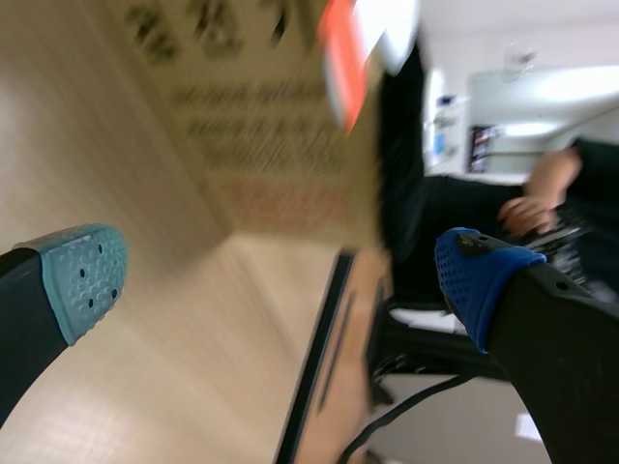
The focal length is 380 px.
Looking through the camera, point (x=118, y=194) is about 0.164 m away.
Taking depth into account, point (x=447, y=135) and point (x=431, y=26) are 0.645 m apart.
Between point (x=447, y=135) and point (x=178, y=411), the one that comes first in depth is point (x=178, y=411).
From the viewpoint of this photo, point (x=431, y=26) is 2.145 m away.
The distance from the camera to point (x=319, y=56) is 0.131 m.
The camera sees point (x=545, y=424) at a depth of 0.074 m.
